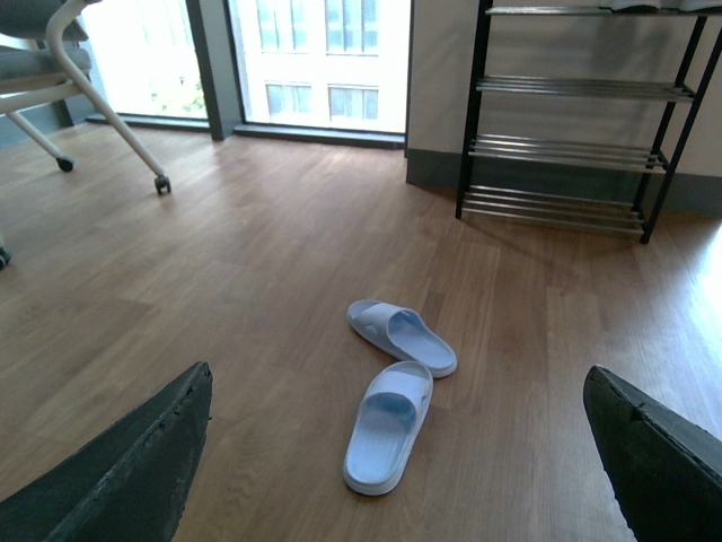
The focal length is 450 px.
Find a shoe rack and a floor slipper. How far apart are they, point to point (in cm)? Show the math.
Shoe rack: pixel (625, 217), depth: about 131.7 cm
Floor slipper: pixel (395, 405), depth: about 69.6 cm
Difference in the image plane: about 81.8 cm
Depth difference = 131.7 - 69.6 = 62.1 cm
Straight-line distance = sqrt(difference in the image plane^2 + depth difference^2) = sqrt(81.8^2 + 62.1^2) = 102.7 cm
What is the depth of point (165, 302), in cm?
97.0
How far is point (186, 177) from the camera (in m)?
1.563
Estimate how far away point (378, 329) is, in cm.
82.1
